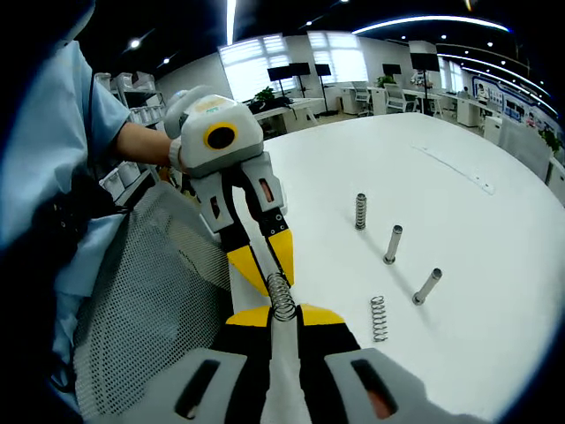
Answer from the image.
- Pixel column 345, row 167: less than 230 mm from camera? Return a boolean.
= False
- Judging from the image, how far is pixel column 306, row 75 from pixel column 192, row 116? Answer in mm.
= 4701
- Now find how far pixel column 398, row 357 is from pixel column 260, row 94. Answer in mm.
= 3162
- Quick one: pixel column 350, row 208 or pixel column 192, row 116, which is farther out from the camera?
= pixel column 350, row 208
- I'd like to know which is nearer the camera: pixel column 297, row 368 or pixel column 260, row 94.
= pixel column 297, row 368
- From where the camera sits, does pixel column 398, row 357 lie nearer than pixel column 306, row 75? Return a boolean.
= True
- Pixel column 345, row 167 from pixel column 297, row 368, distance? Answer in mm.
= 424
